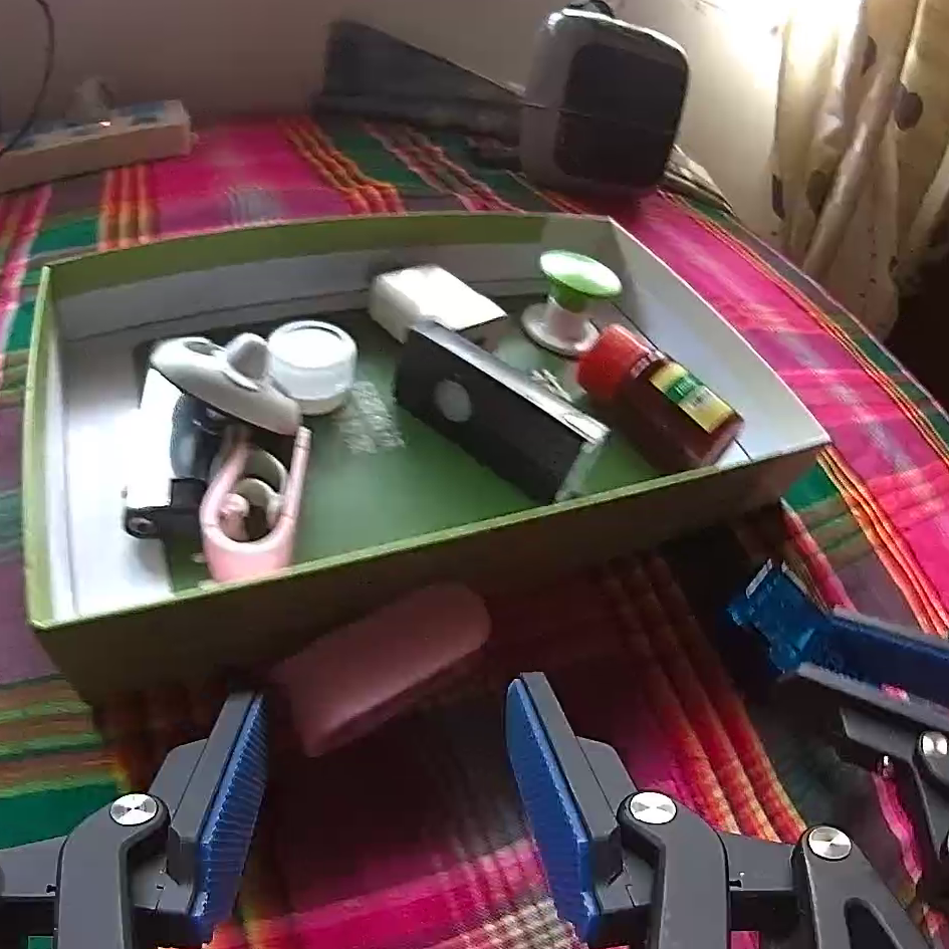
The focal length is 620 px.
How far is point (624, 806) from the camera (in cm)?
7.6
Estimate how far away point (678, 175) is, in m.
0.429
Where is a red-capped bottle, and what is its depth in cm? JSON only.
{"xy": [680, 425], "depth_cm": 17.8}
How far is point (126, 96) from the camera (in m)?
0.368
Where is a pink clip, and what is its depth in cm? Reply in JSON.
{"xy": [250, 479], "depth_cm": 15.4}
